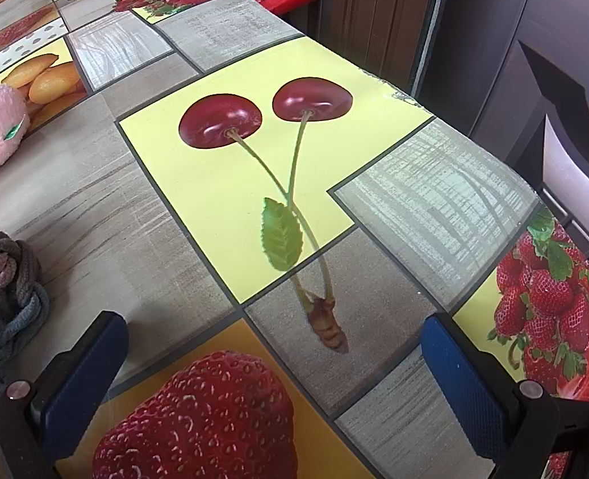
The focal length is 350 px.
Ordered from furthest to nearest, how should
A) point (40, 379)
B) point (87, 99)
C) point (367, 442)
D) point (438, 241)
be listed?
1. point (87, 99)
2. point (438, 241)
3. point (367, 442)
4. point (40, 379)

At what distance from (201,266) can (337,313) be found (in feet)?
0.160

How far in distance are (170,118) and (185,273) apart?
0.273 feet

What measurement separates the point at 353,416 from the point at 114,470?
3.04 inches

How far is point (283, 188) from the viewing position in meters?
0.135

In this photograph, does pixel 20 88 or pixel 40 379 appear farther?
pixel 20 88

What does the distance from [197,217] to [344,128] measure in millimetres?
75

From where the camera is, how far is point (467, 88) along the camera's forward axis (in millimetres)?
363

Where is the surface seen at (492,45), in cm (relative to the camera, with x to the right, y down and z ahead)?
(22.6, -21.0, 30.1)

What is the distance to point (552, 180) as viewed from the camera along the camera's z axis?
1.113ft

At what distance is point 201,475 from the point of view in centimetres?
8.6

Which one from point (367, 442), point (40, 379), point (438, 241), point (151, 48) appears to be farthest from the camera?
point (151, 48)

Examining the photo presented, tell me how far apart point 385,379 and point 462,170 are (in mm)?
92

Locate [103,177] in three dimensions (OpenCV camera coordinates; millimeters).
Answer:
(-85, -26, 137)

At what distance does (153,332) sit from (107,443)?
0.042m

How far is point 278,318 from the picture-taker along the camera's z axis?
0.363 ft

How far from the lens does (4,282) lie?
0.089 meters

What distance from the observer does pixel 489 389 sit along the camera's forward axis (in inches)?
2.72

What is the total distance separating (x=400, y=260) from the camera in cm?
12.0

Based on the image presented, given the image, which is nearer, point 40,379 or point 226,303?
point 40,379

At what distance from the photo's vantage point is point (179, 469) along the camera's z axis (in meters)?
0.086

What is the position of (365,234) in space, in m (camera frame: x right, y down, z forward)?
(0.026, -0.002, 0.125)
